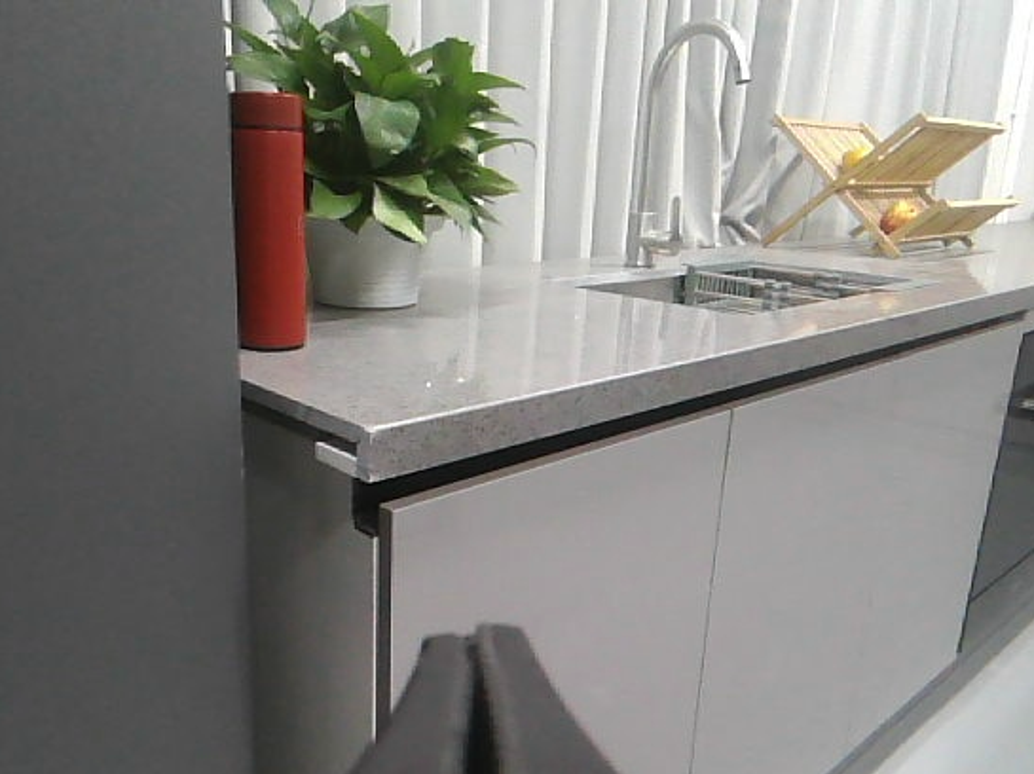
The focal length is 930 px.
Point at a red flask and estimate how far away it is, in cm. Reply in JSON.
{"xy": [268, 118], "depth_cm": 83.8}
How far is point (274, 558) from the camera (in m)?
0.853
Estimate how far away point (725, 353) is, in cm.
99.1
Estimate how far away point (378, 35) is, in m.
1.081
